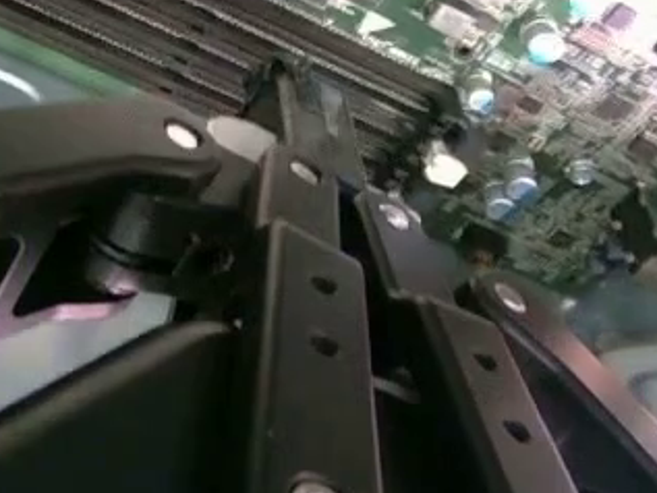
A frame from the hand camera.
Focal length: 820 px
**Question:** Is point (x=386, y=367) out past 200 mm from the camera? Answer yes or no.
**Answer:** no

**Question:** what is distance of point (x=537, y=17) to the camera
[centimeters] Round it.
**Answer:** about 20 cm

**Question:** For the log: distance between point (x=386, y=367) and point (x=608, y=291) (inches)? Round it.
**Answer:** about 7 in

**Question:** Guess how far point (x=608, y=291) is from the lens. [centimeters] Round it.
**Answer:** about 26 cm

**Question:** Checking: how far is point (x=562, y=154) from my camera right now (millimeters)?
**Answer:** about 232 mm

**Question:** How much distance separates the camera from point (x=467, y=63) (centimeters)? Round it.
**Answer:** about 21 cm

